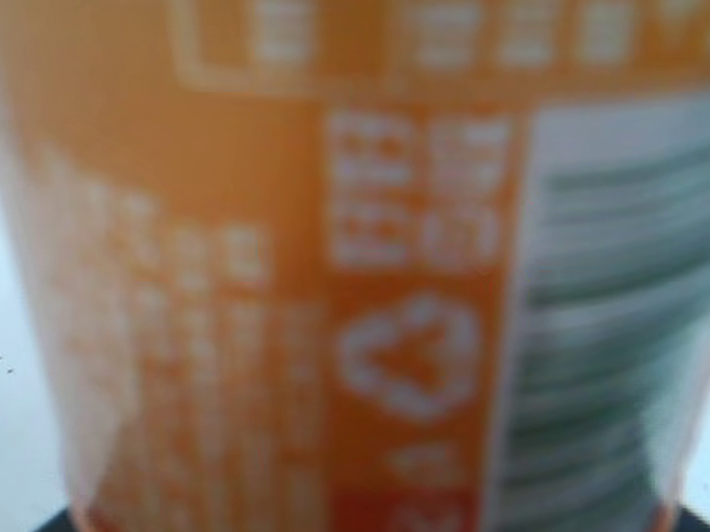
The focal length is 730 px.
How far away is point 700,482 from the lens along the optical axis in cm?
20.4

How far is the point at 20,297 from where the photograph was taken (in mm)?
274

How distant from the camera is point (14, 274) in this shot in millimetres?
283

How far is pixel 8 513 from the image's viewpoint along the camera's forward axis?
194 mm
